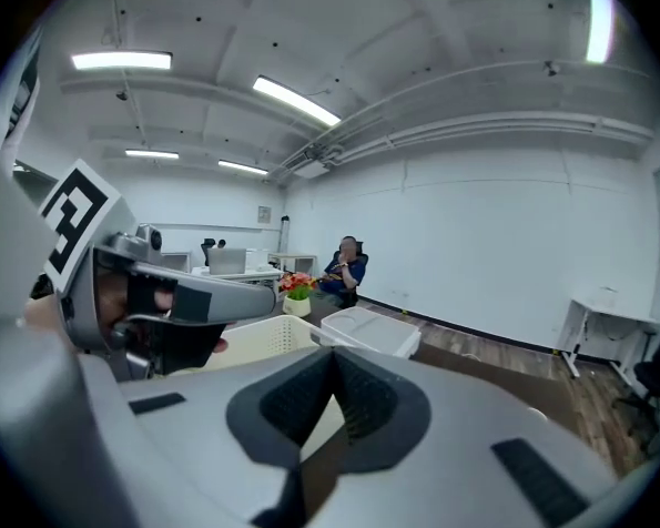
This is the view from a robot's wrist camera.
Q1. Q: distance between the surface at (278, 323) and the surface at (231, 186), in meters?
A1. Roughly 5.550 m.

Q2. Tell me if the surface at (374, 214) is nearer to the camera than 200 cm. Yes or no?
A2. no

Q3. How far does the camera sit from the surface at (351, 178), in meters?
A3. I'd say 3.383 m.

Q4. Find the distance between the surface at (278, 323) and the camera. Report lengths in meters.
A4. That's 0.383 m.

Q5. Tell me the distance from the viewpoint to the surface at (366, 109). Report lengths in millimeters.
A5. The depth is 1725 mm.

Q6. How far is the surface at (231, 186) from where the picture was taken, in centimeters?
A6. Around 441.0 cm.

